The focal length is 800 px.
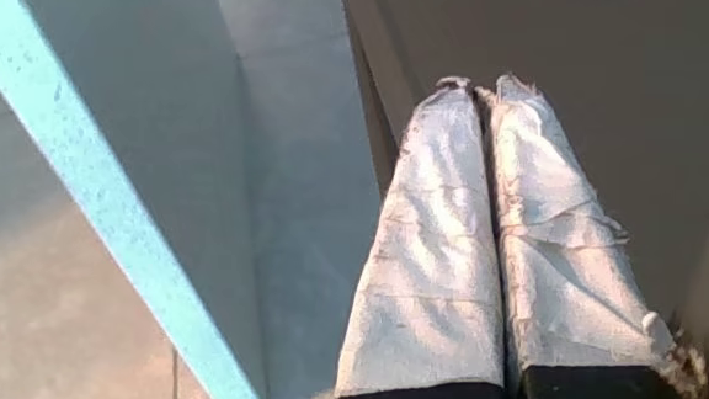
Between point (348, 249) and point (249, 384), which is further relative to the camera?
point (348, 249)

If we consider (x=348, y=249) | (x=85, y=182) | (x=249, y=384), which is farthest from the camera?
(x=348, y=249)

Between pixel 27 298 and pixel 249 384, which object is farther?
pixel 27 298

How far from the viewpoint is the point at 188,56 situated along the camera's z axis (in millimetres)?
854

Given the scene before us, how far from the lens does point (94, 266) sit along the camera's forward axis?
1024 mm

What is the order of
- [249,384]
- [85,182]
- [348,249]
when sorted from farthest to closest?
[348,249]
[249,384]
[85,182]

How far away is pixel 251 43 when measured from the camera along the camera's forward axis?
1262mm

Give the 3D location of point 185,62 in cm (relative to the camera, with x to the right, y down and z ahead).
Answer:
(-17.3, -14.4, 83.3)

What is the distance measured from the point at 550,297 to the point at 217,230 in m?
0.730

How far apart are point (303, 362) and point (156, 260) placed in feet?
1.031

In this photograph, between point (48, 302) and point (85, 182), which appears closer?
point (85, 182)

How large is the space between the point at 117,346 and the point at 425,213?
90.5 centimetres

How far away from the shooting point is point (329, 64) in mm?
1199

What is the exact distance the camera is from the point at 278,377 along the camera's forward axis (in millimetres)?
884

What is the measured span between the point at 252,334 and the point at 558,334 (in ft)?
2.641

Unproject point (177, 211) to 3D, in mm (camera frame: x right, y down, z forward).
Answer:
(-142, 8, 665)

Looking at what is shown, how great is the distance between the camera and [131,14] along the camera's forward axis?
659mm

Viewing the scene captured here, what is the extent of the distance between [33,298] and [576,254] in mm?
1014

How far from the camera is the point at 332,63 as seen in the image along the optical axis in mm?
1198

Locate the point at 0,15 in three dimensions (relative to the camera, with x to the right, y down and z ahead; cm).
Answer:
(-18.9, -10.0, 43.5)

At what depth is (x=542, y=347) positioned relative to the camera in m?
0.083

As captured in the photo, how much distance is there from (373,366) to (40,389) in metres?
0.934

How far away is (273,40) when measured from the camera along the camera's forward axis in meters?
1.262
